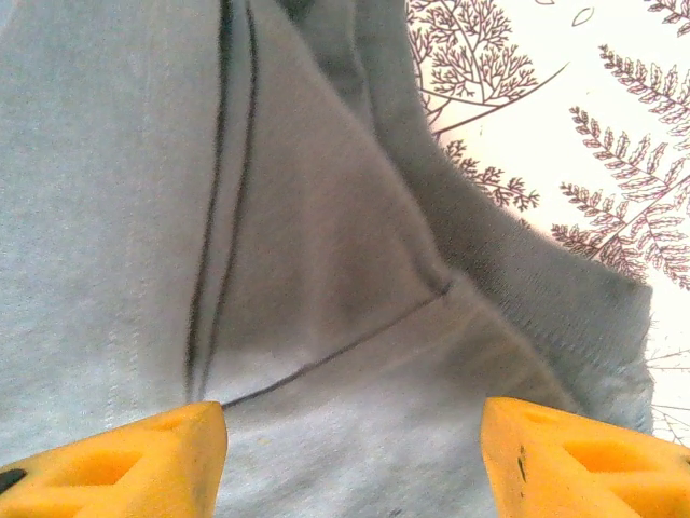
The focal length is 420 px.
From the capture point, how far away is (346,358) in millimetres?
126

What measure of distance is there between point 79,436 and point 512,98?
0.568 feet

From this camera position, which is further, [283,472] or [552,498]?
[283,472]

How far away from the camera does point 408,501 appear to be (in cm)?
12.8

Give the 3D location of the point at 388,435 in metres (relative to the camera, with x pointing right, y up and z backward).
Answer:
(0.012, -0.053, -0.126)

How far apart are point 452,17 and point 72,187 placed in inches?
5.00

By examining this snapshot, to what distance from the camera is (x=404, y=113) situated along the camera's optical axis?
0.400ft

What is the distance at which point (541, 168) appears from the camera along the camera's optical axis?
4.67 inches

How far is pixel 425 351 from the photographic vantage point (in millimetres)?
124

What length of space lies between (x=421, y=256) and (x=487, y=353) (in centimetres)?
3.4

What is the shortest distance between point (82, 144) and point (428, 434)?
0.14m

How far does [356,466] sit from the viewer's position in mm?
128

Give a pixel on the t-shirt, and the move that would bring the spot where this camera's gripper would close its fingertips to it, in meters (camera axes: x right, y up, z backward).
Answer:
(162,216), offset (-0.059, 0.049, -0.036)

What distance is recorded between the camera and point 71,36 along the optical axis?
0.13 meters

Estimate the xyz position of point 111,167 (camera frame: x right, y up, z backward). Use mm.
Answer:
(-74, 28, -131)

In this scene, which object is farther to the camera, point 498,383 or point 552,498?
point 498,383

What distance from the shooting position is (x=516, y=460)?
0.08 meters
